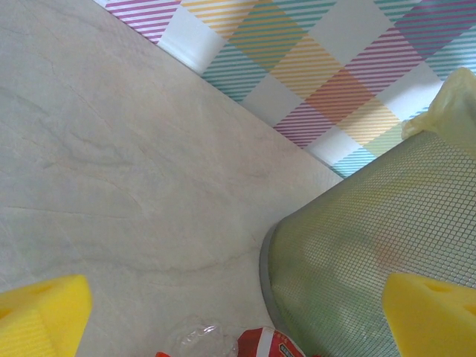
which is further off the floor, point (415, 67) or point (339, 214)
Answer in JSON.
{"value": "point (415, 67)"}
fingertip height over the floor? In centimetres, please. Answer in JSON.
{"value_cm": 20.9}
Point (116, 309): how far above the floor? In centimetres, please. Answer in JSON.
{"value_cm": 0.0}
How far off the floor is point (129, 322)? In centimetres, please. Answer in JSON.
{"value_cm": 0.0}
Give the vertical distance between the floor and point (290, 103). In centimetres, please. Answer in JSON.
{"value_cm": 5.8}
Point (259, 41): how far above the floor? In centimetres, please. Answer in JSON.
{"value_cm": 10.8}
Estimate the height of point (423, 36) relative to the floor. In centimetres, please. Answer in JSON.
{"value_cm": 27.0}
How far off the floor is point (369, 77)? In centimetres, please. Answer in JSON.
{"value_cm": 18.0}
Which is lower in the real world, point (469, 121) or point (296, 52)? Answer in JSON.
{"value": "point (296, 52)"}
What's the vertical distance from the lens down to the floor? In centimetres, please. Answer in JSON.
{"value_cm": 28.5}
